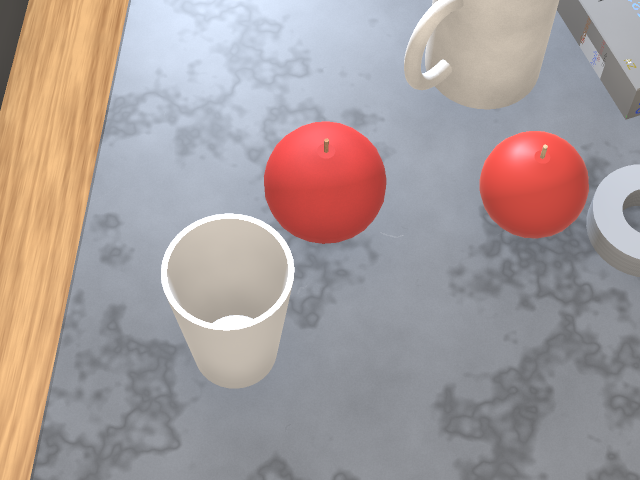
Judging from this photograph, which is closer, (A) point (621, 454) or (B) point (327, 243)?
(A) point (621, 454)

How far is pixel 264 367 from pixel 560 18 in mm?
320

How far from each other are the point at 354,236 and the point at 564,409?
0.150 metres

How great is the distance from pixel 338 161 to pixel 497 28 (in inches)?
4.86

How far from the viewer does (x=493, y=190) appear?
70.0 centimetres

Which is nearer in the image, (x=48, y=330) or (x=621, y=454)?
(x=621, y=454)

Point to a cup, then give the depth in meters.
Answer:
[229, 290], 0.679 meters

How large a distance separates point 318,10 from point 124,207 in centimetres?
19.1

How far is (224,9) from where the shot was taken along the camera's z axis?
2.675ft

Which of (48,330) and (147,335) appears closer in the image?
(147,335)

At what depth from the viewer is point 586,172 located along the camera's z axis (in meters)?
0.705

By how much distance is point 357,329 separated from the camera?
700 millimetres

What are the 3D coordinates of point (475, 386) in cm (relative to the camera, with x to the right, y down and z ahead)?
(8.5, 8.0, 68.4)

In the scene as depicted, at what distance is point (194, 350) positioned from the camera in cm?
64.6

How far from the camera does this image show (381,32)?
31.80 inches

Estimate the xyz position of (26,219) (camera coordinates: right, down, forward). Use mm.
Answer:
(-365, -25, 1554)

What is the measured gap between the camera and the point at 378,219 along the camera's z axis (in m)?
0.737

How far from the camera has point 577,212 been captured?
702 millimetres
